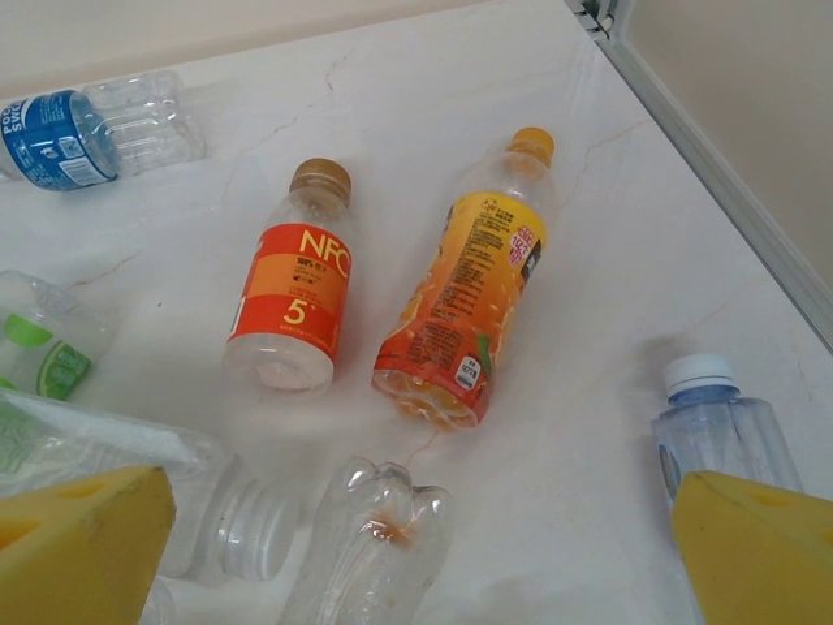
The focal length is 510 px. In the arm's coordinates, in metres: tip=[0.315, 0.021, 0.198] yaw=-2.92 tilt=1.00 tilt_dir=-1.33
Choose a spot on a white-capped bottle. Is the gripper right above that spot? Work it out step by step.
White-capped bottle: at (710, 404)
Going straight down, the gripper lands at: (431, 565)
Gap right in the image ~ 0.135 m
Gap up in the image ~ 0.069 m
Image right, in the arm's axes = (cos(yaw), sin(yaw)) = (cos(-2.92), sin(-2.92)) = (-0.976, -0.220)
Image up, in the arm's axes = (-sin(yaw), cos(yaw)) = (0.220, -0.976)
Move = gap right * image right + gap up * image up = 0.135 * (-0.976, -0.220) + 0.069 * (0.220, -0.976) = (-0.117, -0.097) m
Target = tip + move = (0.315, 0.021) + (-0.117, -0.097) = (0.198, -0.076) m
Length of the move = sqrt((-0.117)**2 + (-0.097)**2) = 0.152 m
Lined up (within 0.02 m)? 0.152 >= 0.02, so no
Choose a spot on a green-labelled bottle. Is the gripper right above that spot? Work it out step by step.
Green-labelled bottle: at (39, 352)
Going straight down, the gripper lands at: (431, 565)
Gap right in the image ~ -0.213 m
Gap up in the image ~ 0.103 m
Image right, in the arm's axes = (cos(yaw), sin(yaw)) = (cos(-2.92), sin(-2.92)) = (-0.976, -0.220)
Image up, in the arm's axes = (-sin(yaw), cos(yaw)) = (0.220, -0.976)
Move = gap right * image right + gap up * image up = -0.213 * (-0.976, -0.220) + 0.103 * (0.220, -0.976) = (0.231, -0.054) m
Target = tip + move = (0.315, 0.021) + (0.231, -0.054) = (0.546, -0.033) m
Length of the move = sqrt(0.231**2 + (-0.054)**2) = 0.237 m
Lined up (within 0.02 m)? 0.237 >= 0.02, so no
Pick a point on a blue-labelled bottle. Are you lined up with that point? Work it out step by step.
Blue-labelled bottle: at (78, 130)
Going straight down, the gripper lands at: (431, 565)
Gap right in the image ~ -0.240 m
Gap up in the image ~ 0.266 m
Image right, in the arm's axes = (cos(yaw), sin(yaw)) = (cos(-2.92), sin(-2.92)) = (-0.976, -0.220)
Image up, in the arm's axes = (-sin(yaw), cos(yaw)) = (0.220, -0.976)
Move = gap right * image right + gap up * image up = -0.240 * (-0.976, -0.220) + 0.266 * (0.220, -0.976) = (0.293, -0.207) m
Target = tip + move = (0.315, 0.021) + (0.293, -0.207) = (0.608, -0.186) m
Length of the move = sqrt(0.293**2 + (-0.207)**2) = 0.359 m
Lined up (within 0.02 m)? 0.359 >= 0.02, so no
